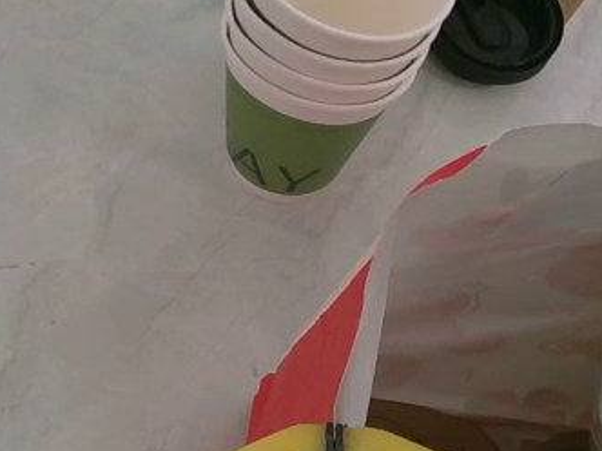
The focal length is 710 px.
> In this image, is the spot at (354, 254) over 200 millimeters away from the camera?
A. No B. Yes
B.
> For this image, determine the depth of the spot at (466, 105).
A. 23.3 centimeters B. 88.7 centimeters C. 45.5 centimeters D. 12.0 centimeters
C.
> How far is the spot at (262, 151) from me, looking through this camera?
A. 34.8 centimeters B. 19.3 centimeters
A.
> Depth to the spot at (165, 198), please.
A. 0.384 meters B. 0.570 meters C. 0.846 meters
A.
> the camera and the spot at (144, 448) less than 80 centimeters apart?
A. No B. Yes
B.
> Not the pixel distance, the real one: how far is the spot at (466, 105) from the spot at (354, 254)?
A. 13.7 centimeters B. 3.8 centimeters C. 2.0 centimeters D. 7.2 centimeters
A.
